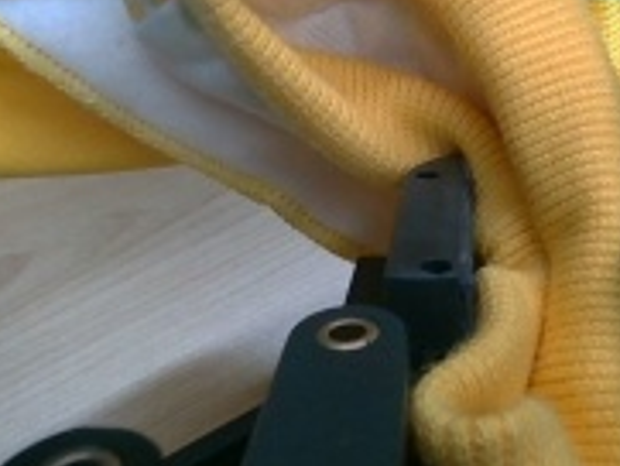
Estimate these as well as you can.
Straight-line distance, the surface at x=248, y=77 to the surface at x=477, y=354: 0.049 metres.
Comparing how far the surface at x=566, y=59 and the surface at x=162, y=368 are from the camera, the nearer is the surface at x=566, y=59.
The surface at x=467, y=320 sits 0.079 metres from the camera.
